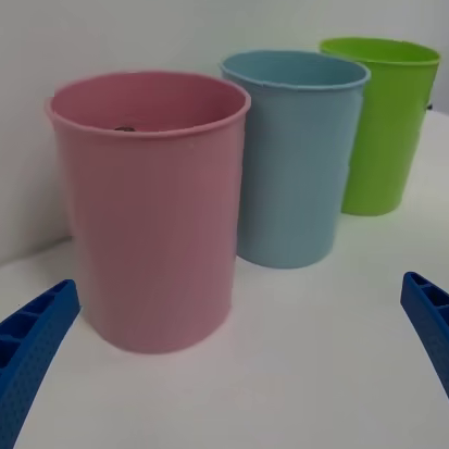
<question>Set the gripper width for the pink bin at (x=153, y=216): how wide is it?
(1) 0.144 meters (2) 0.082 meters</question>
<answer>1</answer>
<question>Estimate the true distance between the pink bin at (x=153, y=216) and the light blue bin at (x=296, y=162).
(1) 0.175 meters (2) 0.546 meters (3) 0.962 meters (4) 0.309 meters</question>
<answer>1</answer>
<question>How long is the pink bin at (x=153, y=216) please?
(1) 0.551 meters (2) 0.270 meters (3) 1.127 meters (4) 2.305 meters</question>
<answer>2</answer>
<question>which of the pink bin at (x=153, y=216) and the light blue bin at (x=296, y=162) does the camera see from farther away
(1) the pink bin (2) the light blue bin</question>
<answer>2</answer>
